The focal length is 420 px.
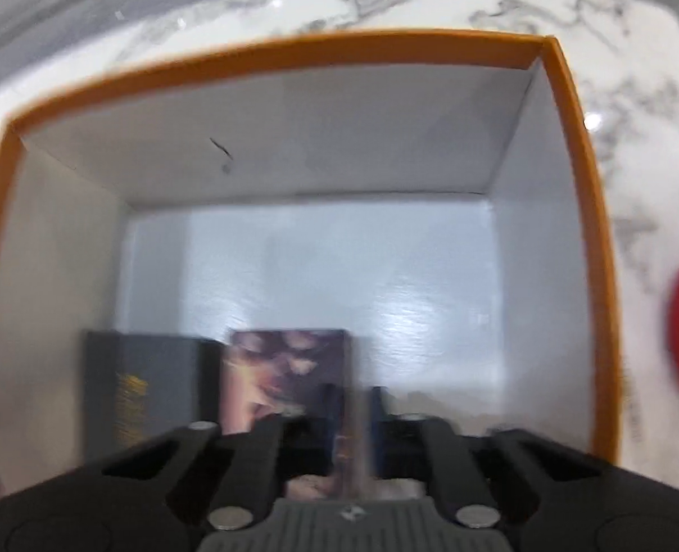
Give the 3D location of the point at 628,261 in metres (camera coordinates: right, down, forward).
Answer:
(0.126, -0.008, 0.152)

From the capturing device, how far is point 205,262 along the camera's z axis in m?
0.189

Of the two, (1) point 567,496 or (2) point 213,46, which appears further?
(2) point 213,46

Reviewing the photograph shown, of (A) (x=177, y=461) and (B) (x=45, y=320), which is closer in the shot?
(A) (x=177, y=461)

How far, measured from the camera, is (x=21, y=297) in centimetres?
13.1

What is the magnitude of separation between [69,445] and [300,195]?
15.6 cm

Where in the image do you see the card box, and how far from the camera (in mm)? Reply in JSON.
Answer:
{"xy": [283, 372], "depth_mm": 148}

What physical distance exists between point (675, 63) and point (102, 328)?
1.158ft

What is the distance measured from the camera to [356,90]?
0.119m

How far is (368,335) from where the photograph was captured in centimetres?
16.8

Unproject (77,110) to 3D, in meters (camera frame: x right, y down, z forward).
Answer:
(-0.092, -0.059, 0.118)

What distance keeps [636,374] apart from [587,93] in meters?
0.140

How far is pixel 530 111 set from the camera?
4.39 inches

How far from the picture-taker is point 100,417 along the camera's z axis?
15.6 cm

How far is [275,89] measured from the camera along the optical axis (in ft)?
0.391

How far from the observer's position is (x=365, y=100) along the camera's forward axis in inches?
4.88

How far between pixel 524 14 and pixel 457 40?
15.0 cm

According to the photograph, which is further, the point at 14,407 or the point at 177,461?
the point at 14,407
